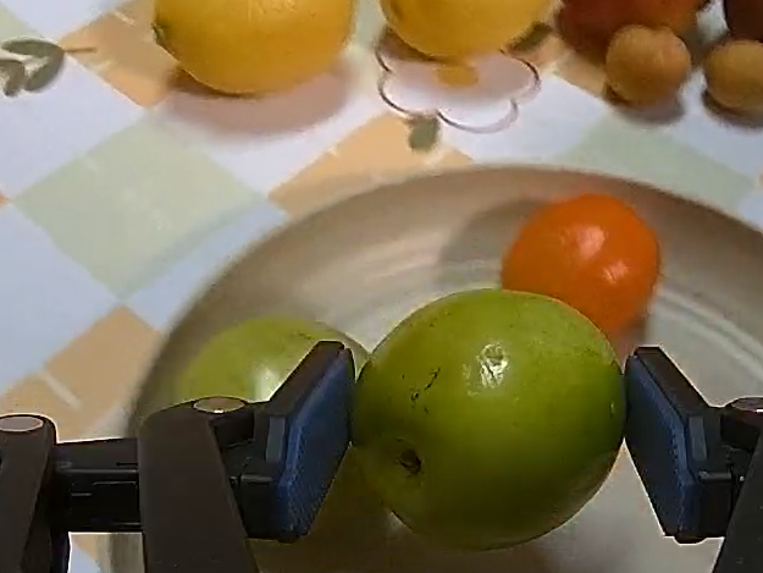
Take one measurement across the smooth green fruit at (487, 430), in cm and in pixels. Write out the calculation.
Actual span ≈ 4.3 cm
Endpoints: (484, 551), (492, 287)
Apparent span = sqrt((492 - 484)^2 + (551 - 287)^2) = 264 px
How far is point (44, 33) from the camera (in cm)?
30.2
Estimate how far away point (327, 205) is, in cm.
22.6
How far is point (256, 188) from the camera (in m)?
0.265
